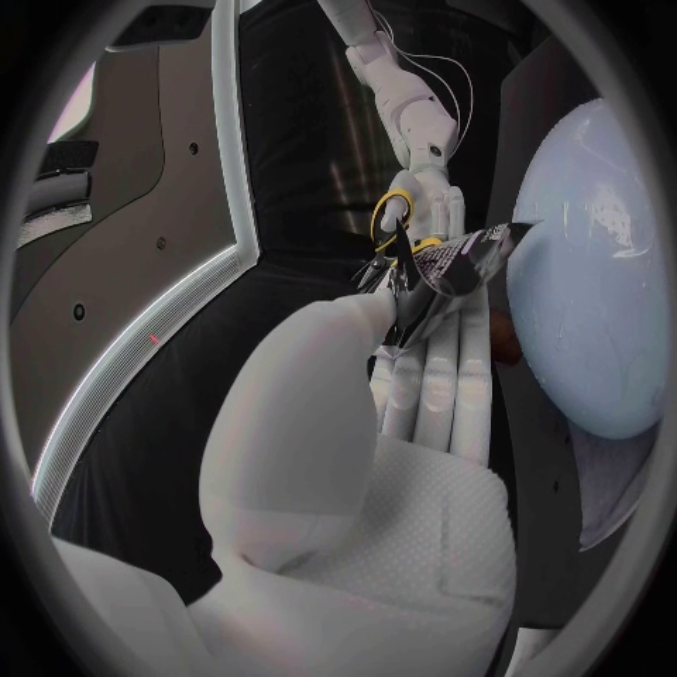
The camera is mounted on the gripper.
The distance between the lens and pixel column 196, row 288 is 43 in.
In camera coordinates, pixel column 343, row 147 has a depth of 38 in.
Depth-wise, of pixel column 270, row 216 and pixel column 174, row 351, the nearer is pixel column 174, row 351.
The range from the camera to pixel column 501, row 291 is 15 in.
Comparing pixel column 237, row 309 with pixel column 302, row 268, the object at greater depth is pixel column 302, row 268.
